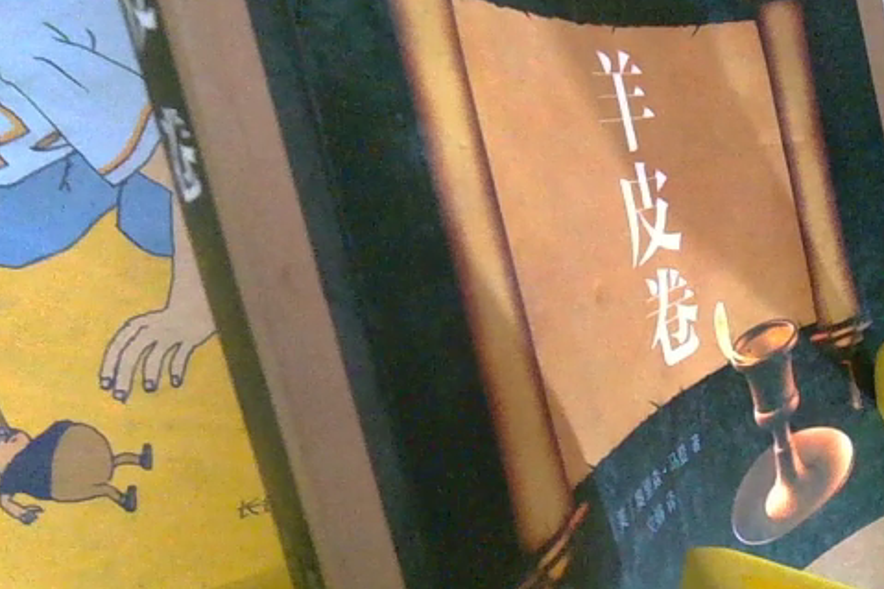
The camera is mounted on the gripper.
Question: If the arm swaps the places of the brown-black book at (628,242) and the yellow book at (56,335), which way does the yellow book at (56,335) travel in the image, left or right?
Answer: right

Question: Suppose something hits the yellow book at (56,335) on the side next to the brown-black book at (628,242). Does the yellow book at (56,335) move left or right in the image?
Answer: left

